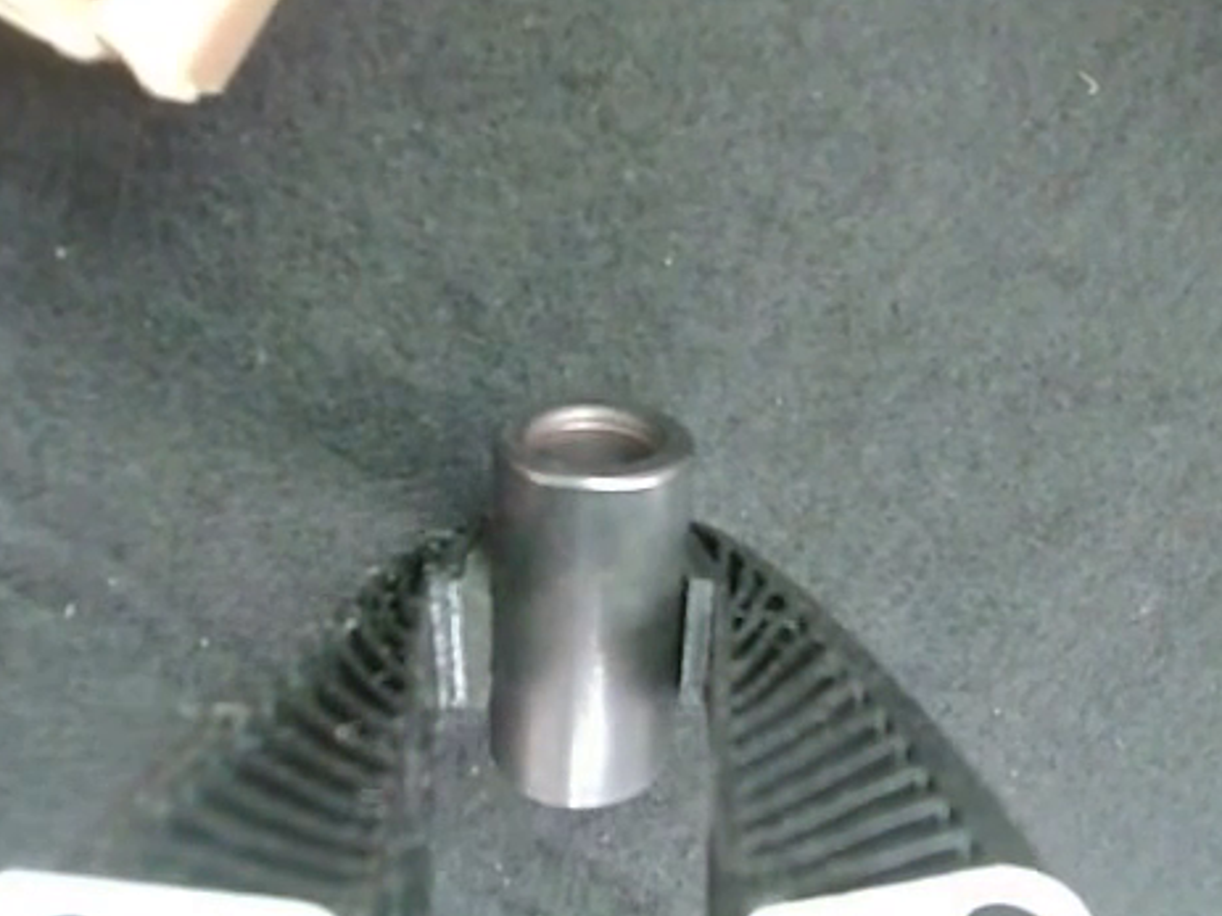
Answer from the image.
What is the maximum extent of the sleeve seen at (592, 624)?
(A) 41 millimeters
(B) 63 millimeters
A
Judging by the image, how wide do you think the sleeve seen at (592, 624) is?
19 millimeters.
Where along the depth axis is the sleeve seen at (592, 624), counting from the camera?
(A) 221 millimeters
(B) 32 millimeters
(C) 117 millimeters
(D) 61 millimeters
C
